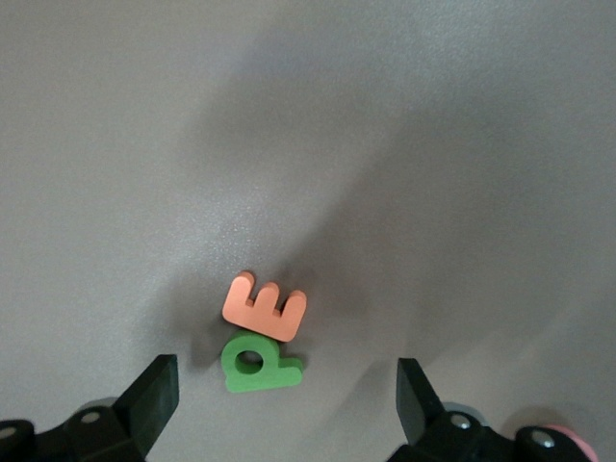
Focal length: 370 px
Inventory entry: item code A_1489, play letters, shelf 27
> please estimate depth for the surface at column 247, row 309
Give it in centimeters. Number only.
15.3
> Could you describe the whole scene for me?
Two colourful letter-shaped pieces, one orange and one green, lie touching each other on a plain grey surface. Black gripper fingers reach in from the bottom left and bottom right, and a bit of something pink peeks out by the right one. Soft shadows fall across the surface.
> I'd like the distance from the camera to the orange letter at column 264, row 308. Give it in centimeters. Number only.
15.3
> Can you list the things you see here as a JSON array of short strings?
["orange letter-shaped piece", "green letter-shaped piece", "two black gripper fingers", "partly visible pink object", "plain grey surface"]
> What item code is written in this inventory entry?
A_1489
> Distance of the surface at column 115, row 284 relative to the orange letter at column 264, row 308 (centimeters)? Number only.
6.6
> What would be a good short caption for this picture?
Two foam-like letters near a robot gripper
